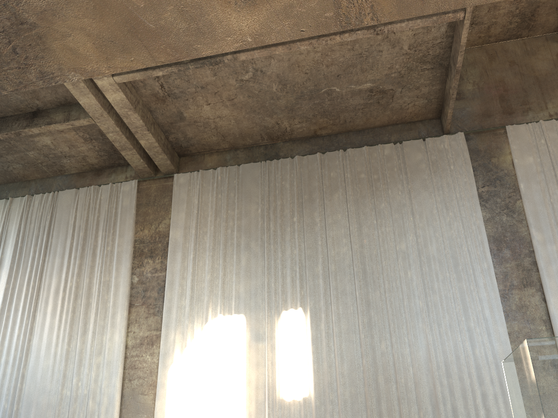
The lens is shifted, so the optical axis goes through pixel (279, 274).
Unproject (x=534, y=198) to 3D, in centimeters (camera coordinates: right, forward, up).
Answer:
(583, 1092, 172)

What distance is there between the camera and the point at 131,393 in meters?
11.3

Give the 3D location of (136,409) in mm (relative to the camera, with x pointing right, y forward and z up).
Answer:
(-3299, 11086, -3137)

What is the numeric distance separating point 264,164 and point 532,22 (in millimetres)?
7839

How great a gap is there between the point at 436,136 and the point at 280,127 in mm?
4002

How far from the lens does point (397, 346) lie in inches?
404

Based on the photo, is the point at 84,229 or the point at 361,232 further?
the point at 84,229

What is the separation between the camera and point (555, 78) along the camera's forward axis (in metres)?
12.2

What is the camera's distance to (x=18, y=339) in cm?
1225

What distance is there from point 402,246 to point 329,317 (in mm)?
2367

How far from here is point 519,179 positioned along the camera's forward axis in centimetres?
1117

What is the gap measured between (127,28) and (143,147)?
10.1 metres

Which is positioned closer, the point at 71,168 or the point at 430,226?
the point at 430,226

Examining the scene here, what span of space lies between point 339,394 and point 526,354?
117 ft

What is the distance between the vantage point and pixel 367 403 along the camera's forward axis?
9938 millimetres

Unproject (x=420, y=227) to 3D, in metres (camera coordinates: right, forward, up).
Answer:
(3.32, 11.21, 1.08)

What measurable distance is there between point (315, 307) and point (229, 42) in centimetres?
794

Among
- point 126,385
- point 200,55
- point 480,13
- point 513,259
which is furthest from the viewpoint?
point 480,13

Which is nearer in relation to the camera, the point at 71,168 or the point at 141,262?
the point at 141,262

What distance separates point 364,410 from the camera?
9.96 metres

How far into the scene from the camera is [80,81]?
10.3 meters

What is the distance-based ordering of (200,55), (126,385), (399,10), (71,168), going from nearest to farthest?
1. (399,10)
2. (200,55)
3. (126,385)
4. (71,168)

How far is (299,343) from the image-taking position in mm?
10705
